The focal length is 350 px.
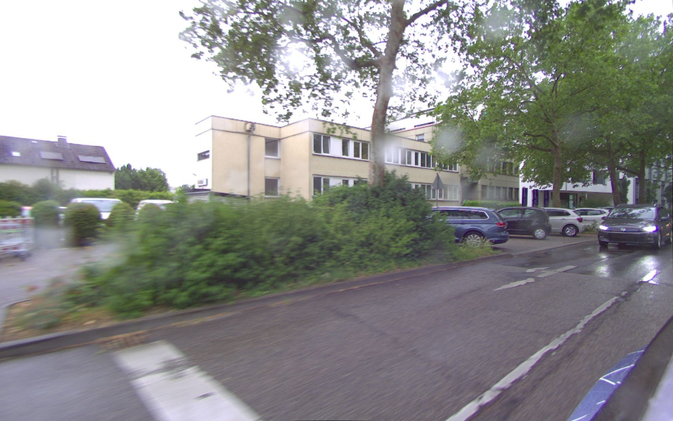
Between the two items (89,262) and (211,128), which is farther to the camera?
(211,128)

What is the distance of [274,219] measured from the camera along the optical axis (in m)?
6.35

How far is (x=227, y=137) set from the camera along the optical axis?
23.2 meters

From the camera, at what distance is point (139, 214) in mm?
6664

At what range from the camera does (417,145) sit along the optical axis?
3057cm

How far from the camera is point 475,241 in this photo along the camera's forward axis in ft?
34.7

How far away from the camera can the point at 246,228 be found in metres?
6.74

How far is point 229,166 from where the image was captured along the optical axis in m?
23.3

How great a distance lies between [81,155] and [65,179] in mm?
5036

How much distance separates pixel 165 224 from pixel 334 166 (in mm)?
19624

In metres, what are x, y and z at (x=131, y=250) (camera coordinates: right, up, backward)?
(-2.76, -0.59, -4.79)

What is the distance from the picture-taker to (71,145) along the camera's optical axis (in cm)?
4895

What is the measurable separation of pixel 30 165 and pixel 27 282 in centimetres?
4594

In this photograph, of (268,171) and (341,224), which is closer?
(341,224)

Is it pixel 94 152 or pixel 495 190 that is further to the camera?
pixel 94 152

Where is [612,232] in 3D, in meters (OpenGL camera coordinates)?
(10.56, -0.94, -13.08)

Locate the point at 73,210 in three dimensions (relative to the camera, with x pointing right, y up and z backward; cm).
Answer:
(-880, -14, -1184)

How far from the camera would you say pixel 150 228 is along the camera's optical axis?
532 cm

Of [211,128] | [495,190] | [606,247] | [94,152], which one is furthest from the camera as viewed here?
[94,152]

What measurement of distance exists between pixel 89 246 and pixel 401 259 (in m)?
6.19

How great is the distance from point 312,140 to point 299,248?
16.7 m

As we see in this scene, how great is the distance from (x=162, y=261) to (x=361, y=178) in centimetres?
714

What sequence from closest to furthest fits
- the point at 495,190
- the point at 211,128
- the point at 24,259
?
the point at 24,259, the point at 211,128, the point at 495,190
